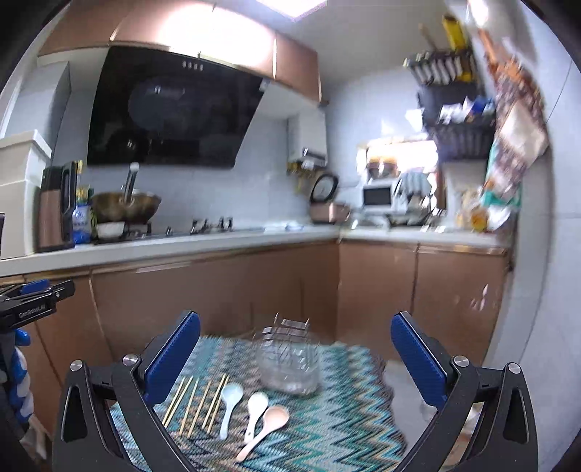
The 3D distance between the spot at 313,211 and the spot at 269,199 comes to 0.36 m.
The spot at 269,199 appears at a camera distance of 1.58 m.
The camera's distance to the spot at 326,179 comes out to 1.73 m.
